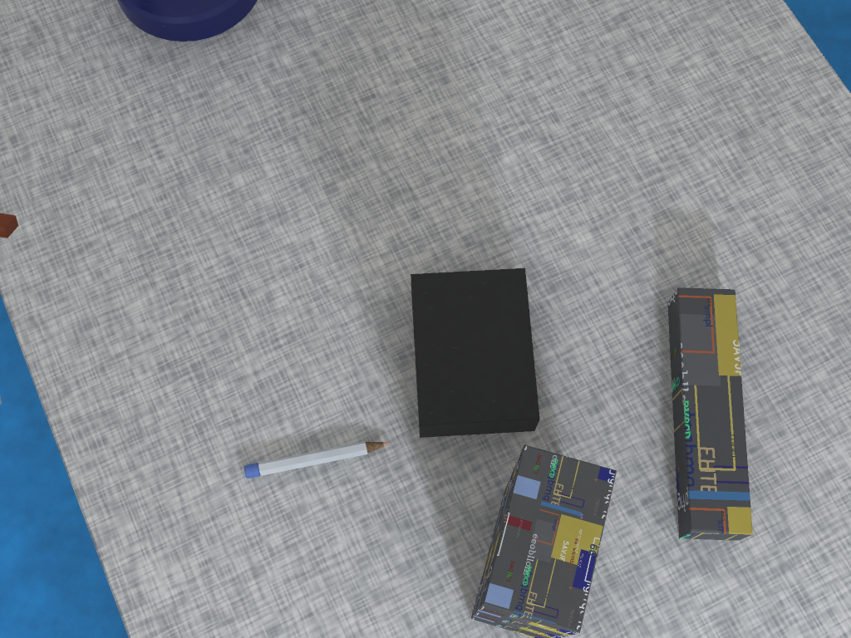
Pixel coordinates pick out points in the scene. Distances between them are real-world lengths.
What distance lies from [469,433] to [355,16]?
16.27 inches

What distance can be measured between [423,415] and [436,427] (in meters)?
0.01

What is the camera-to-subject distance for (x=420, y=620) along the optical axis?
771 millimetres

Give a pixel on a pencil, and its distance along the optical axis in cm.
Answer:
(311, 458), 80.2 cm

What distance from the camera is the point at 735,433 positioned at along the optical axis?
0.78 m

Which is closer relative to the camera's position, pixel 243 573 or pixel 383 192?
pixel 243 573

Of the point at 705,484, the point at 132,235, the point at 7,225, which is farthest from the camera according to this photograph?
the point at 132,235

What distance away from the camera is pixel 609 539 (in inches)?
31.15

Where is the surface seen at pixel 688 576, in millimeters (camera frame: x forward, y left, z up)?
(782, -203, -199)

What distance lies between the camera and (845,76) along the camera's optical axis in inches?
72.74

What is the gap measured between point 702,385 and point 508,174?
252mm

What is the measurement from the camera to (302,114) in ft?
3.01

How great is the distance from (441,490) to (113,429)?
0.886 feet

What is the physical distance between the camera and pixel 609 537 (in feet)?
2.60

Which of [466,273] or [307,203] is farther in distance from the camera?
[307,203]

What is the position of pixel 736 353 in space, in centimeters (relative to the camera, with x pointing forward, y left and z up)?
(80.2, -24.6, -2.7)

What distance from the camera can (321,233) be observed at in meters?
0.88

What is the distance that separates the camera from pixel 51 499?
1.59m
